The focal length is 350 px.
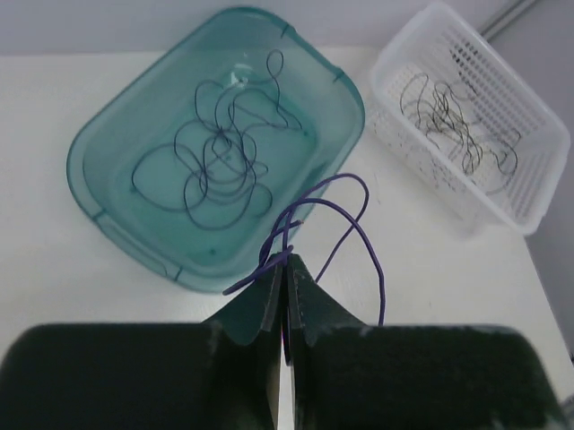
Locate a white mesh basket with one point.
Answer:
(528, 116)

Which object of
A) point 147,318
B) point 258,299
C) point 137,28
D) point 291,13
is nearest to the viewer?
point 258,299

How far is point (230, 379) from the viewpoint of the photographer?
40 mm

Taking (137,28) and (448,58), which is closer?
(137,28)

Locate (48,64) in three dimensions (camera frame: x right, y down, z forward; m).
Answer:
(-0.312, -0.202, 0.452)

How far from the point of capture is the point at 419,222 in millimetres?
590

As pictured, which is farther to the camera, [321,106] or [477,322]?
[477,322]

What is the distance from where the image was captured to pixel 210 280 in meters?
0.38

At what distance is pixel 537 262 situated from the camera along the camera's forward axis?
0.71 meters

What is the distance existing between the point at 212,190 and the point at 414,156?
0.32m

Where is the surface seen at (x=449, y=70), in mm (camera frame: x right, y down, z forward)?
(303, -284, 658)

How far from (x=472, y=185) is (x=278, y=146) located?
28.9cm

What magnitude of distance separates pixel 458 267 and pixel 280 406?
1.904 ft

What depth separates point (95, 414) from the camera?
0.03 m

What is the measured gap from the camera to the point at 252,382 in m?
0.05

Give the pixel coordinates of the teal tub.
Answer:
(90,148)

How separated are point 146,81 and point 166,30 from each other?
120 millimetres

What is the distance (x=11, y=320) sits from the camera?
0.38m

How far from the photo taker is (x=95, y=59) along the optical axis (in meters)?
0.47
